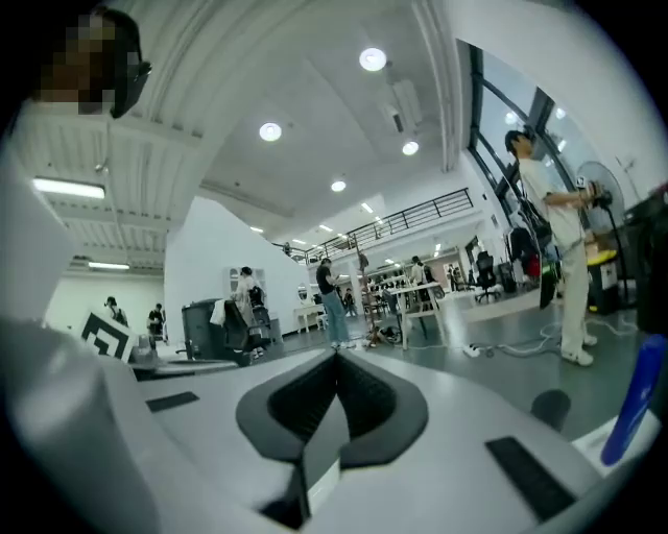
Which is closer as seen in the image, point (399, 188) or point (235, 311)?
point (235, 311)

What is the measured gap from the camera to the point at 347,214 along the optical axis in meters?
7.640

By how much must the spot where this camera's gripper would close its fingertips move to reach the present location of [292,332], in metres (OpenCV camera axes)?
(-1.255, 1.690, 4.095)

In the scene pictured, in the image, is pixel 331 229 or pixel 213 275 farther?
pixel 331 229

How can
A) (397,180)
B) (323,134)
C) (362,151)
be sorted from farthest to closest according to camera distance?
(397,180)
(362,151)
(323,134)

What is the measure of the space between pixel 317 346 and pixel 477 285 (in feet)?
13.422

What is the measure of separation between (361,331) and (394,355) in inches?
64.90

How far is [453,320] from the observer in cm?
248.9

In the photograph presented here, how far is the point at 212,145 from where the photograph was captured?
1.057m

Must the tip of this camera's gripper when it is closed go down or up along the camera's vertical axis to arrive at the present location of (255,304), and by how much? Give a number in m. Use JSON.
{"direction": "down", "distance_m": 0.563}

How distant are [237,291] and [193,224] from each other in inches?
64.55

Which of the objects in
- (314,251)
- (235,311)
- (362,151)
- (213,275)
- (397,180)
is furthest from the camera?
(314,251)

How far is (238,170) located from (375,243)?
583.4 cm

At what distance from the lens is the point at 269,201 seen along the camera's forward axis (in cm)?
660.2

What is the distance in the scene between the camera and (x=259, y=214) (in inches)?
286.86

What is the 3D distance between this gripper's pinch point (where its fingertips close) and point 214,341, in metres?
2.380

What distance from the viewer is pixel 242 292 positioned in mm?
2564

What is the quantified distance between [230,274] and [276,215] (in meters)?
5.459

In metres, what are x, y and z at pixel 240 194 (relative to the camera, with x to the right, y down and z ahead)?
(-4.130, -3.244, 5.738)

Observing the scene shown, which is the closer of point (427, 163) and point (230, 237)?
point (230, 237)

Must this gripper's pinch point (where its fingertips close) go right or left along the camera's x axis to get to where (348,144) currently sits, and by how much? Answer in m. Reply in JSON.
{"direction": "right", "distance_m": 0.350}

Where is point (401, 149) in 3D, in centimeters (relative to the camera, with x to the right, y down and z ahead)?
(222.0, -422.0, 450.0)

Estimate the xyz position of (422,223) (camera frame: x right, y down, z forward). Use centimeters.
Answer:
(302.2, -167.5, 513.6)

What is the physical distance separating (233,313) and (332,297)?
1480 mm

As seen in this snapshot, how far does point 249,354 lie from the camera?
81.69 inches

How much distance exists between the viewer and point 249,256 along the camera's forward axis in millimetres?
3640

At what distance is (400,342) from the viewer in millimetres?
2096
